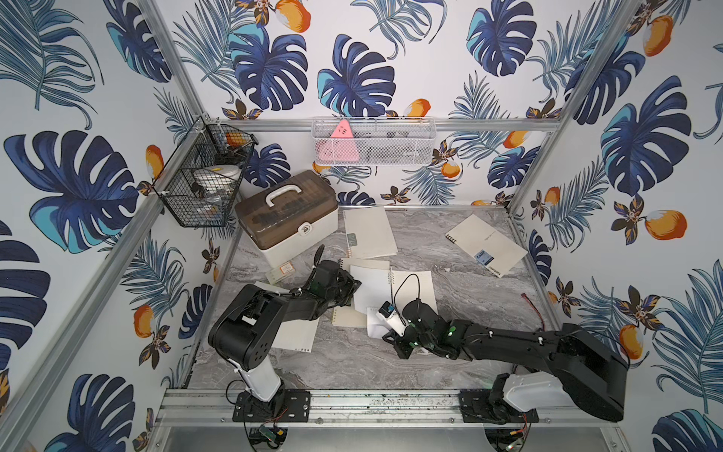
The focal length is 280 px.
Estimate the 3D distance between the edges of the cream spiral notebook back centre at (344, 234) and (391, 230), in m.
0.19
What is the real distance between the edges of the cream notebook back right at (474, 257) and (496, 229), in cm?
17.4
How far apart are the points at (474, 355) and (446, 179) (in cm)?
76.0
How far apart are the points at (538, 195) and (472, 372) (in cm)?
72.3
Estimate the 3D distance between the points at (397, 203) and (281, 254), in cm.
58.0
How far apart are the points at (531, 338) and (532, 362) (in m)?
0.04
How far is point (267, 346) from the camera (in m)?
0.51
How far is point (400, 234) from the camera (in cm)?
114.7
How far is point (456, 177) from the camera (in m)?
1.15
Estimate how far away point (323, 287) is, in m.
0.76
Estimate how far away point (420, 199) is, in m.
1.25
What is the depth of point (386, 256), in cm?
107.6
